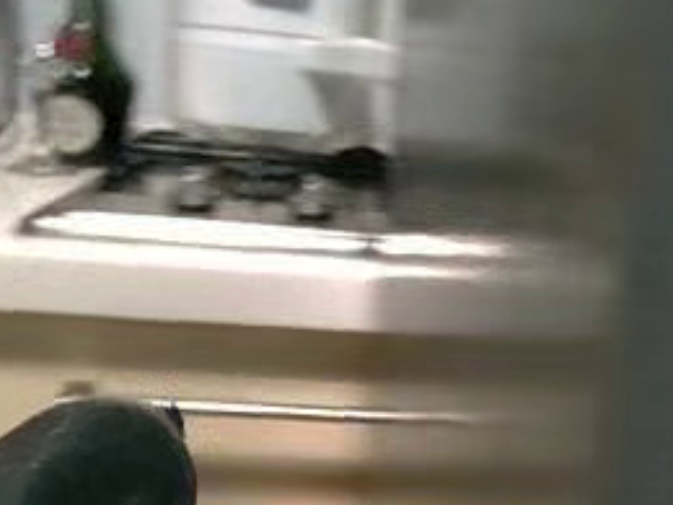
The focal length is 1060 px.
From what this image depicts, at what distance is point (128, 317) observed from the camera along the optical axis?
0.63 meters

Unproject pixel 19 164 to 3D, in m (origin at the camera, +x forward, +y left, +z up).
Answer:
(0.963, 0.277, 0.075)

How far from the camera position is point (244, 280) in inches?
24.45

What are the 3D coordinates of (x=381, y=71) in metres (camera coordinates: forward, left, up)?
(0.837, -0.037, 0.141)

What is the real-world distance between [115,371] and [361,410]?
0.15m

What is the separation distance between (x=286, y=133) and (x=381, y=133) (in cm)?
11.2

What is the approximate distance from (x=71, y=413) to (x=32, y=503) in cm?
1.7

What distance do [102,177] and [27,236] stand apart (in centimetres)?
19.2

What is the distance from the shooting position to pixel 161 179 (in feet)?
2.71

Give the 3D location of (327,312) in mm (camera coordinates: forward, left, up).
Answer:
(625, 4, -37)

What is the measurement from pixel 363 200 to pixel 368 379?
15.0 cm

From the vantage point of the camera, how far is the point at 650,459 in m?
0.19

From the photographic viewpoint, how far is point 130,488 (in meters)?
0.09

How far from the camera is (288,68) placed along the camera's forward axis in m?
0.90

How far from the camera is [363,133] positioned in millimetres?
963

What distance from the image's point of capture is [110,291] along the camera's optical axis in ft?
2.03

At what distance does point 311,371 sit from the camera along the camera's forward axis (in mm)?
645
